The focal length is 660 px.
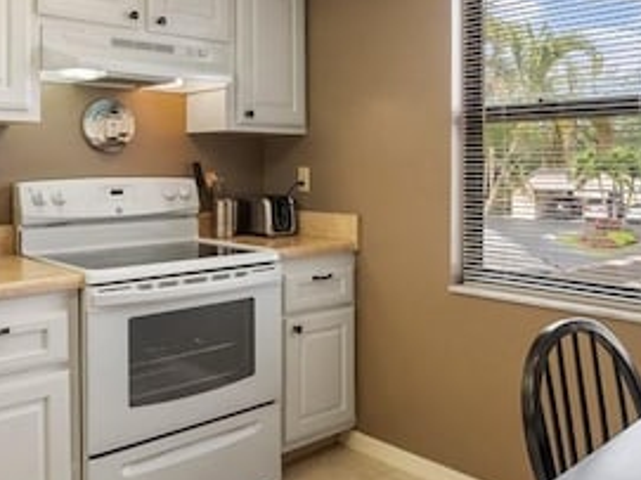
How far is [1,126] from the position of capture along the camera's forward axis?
2.51 metres

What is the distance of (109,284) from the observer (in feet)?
7.05

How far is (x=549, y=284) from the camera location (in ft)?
8.11

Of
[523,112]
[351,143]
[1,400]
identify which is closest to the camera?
[1,400]

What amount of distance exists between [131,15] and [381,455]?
2122mm

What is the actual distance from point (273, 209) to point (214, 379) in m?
0.92

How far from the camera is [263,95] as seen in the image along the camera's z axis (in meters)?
2.96

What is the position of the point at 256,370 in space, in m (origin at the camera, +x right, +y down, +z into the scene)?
(-0.25, 0.49, 2.60)

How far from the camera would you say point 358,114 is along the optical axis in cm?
295

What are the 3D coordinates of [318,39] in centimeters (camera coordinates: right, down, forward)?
(-1, -97, 310)

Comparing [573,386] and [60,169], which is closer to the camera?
[573,386]

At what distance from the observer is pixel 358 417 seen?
3.09m

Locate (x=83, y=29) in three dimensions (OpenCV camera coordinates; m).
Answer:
(-0.88, -0.78, 2.37)

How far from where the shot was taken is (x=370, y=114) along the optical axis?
9.52 feet

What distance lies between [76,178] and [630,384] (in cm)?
218

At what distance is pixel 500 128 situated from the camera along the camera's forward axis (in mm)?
2564

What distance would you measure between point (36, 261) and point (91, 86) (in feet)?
2.65

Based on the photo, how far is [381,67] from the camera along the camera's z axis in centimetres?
283

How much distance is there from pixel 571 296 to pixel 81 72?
6.38 feet

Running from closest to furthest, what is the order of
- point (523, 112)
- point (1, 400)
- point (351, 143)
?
1. point (1, 400)
2. point (523, 112)
3. point (351, 143)

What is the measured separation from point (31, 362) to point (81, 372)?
164 mm

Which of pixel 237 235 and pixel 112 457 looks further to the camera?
pixel 237 235

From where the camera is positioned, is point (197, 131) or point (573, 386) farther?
point (197, 131)
